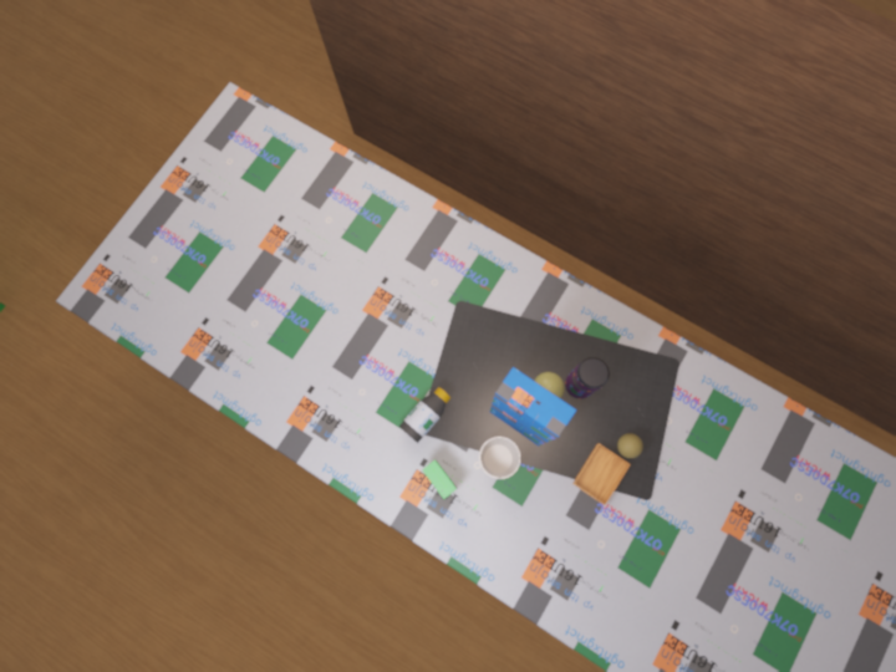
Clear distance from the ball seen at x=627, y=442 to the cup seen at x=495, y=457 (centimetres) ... 17.9
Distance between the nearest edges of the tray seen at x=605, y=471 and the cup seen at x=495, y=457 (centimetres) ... 10.6
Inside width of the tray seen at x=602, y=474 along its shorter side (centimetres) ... 6.1
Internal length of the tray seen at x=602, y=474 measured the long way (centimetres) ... 8.1
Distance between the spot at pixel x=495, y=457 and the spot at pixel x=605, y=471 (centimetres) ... 19.6
